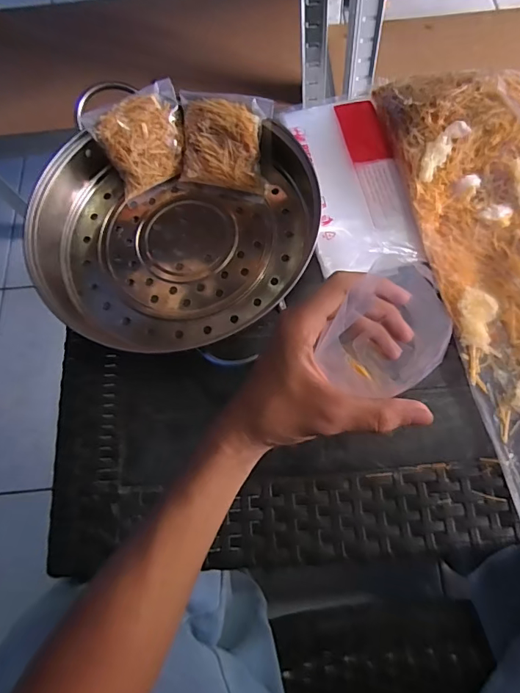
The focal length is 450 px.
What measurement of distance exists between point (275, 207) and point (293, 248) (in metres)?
0.055

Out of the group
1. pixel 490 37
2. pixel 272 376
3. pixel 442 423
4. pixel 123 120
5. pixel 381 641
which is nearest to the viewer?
pixel 272 376

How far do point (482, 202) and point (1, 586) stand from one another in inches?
38.69

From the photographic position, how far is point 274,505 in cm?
38.5

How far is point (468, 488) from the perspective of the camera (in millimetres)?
370

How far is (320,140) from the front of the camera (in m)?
0.453

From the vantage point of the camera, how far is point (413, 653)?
1.518ft

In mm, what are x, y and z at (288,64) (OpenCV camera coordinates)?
(48, -472, 710)

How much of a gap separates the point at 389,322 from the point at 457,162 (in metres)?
0.210

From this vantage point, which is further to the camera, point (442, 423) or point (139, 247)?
point (139, 247)

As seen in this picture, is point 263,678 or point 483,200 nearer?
point 483,200

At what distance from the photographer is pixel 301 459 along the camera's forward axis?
1.286 ft

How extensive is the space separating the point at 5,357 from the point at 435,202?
2.824 ft

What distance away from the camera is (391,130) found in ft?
1.424

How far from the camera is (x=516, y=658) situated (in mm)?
397

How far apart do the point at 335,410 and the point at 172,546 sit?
0.426ft

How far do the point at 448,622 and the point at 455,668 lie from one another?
0.046 meters

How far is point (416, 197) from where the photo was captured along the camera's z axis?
1.322 feet

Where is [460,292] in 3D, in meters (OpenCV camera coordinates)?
(0.182, -0.049, 0.392)

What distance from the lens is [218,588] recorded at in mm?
479

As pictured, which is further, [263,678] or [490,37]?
[490,37]

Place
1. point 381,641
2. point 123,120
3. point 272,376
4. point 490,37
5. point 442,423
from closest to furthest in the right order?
point 272,376
point 442,423
point 123,120
point 381,641
point 490,37

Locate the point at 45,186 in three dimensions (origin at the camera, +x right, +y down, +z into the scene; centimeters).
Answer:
(-20.4, -15.5, 43.5)
